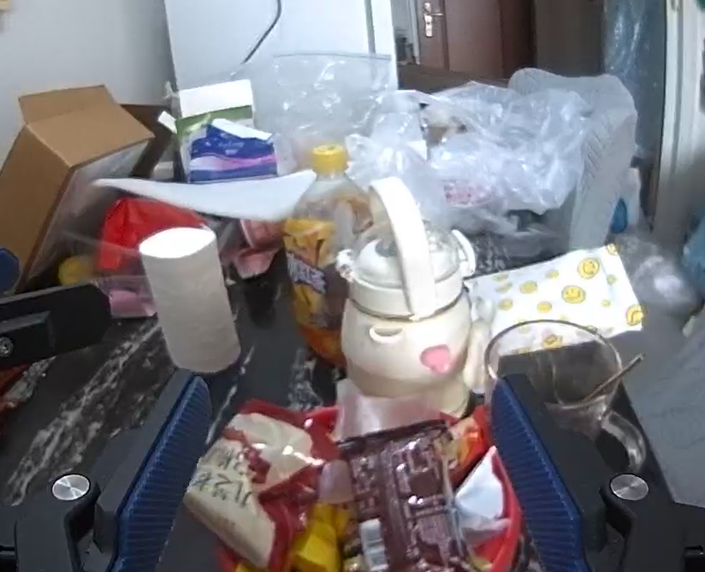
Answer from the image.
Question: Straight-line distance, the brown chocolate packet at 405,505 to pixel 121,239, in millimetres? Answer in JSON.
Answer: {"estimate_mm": 521}

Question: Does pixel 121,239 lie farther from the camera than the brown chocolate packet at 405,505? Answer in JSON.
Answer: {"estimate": true}

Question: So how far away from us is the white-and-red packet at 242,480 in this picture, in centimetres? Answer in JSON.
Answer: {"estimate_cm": 25}

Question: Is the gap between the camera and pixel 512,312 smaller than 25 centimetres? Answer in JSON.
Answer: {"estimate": false}

